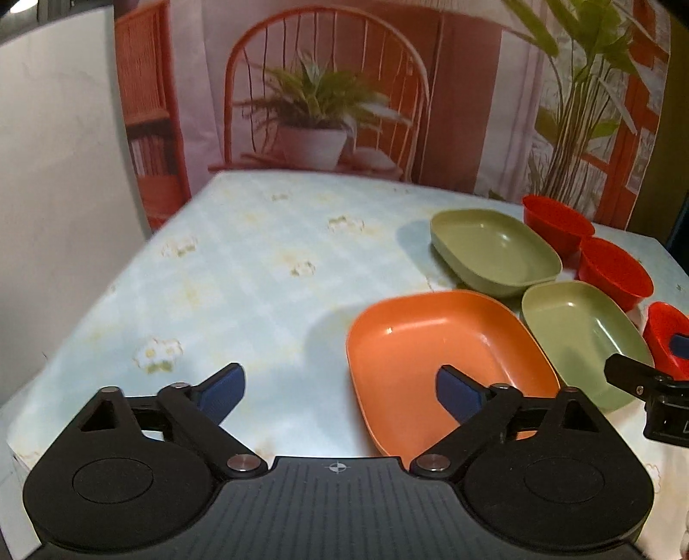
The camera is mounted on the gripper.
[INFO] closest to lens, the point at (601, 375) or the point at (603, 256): The point at (601, 375)
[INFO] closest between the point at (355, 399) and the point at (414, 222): The point at (355, 399)
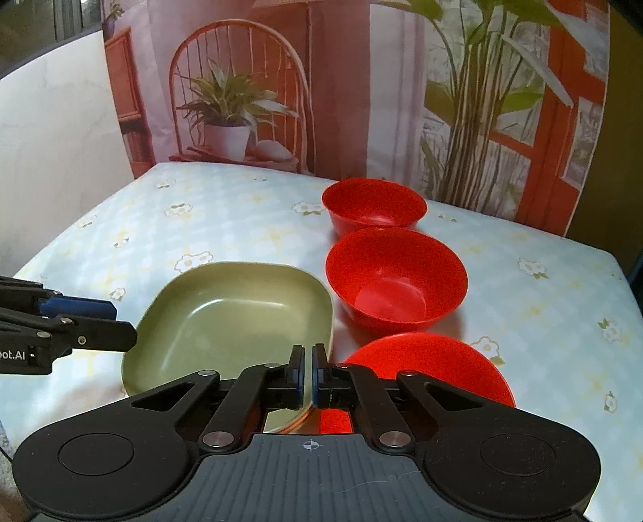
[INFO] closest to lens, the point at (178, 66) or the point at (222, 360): The point at (222, 360)
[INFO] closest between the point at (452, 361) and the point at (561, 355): The point at (452, 361)
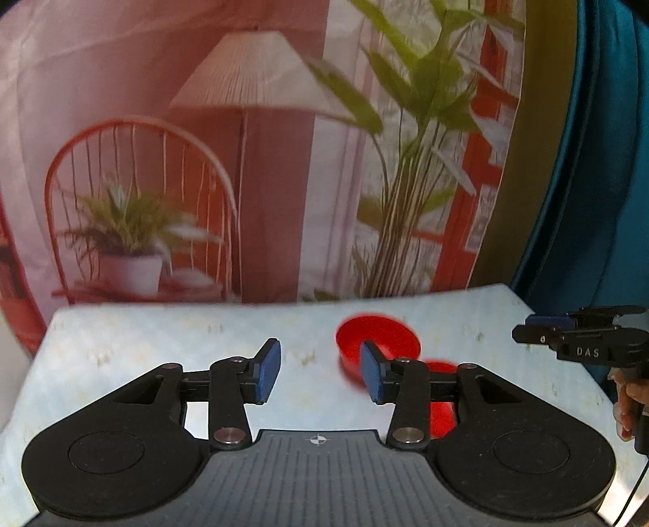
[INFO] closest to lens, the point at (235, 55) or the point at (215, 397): The point at (215, 397)
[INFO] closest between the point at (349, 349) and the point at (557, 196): The point at (349, 349)
